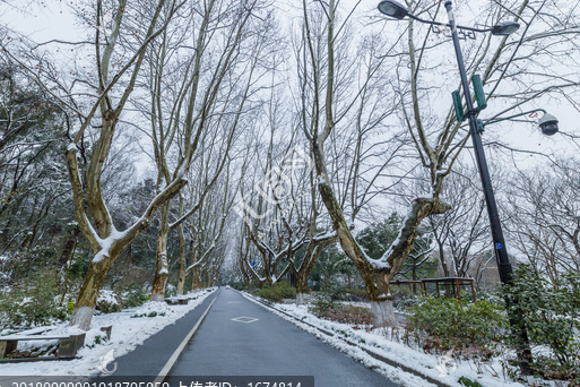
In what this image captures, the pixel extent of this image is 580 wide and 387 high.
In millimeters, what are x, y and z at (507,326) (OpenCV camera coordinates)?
(3546, 2177, 5280)

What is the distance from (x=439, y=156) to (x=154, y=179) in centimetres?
3000

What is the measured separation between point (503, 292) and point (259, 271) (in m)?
47.4

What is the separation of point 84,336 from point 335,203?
736 cm

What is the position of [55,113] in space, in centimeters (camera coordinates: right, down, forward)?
(-1268, -431, 1635)

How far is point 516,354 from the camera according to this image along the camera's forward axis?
4639 mm

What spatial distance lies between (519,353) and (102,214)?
30.2 ft

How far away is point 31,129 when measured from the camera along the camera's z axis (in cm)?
1609

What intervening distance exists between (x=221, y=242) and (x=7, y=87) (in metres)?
31.8

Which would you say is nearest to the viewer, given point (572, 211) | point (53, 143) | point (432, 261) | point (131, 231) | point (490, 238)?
point (131, 231)

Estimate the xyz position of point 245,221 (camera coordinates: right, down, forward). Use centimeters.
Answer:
(-360, 222, 2500)

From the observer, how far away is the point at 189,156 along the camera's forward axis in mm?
10965

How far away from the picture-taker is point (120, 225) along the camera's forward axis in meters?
27.7

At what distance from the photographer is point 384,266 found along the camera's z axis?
9314 millimetres

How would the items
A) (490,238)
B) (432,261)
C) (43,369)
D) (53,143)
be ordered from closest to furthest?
1. (43,369)
2. (53,143)
3. (490,238)
4. (432,261)

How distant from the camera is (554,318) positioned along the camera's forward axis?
14.4ft

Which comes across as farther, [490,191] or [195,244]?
[195,244]

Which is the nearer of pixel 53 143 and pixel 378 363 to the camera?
pixel 378 363

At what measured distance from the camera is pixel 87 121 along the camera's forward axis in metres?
7.51

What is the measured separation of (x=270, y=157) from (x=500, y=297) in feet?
55.8

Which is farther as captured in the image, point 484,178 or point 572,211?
point 572,211

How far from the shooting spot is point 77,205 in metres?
7.57

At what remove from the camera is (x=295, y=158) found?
71.1 ft
